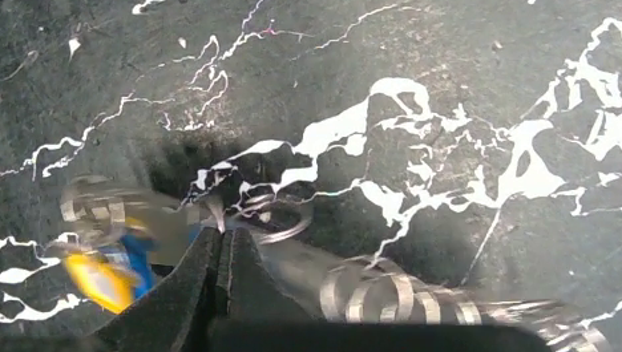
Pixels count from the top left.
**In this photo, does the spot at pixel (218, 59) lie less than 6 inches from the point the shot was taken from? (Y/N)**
N

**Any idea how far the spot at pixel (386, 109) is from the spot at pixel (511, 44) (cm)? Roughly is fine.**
Around 5 centimetres.

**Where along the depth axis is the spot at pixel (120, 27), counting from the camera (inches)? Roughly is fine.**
It's about 8 inches away.

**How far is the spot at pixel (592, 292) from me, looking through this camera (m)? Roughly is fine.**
It's about 0.22 metres away.

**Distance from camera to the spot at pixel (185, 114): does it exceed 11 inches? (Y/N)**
N

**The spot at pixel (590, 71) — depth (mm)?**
Depth: 206 millimetres.

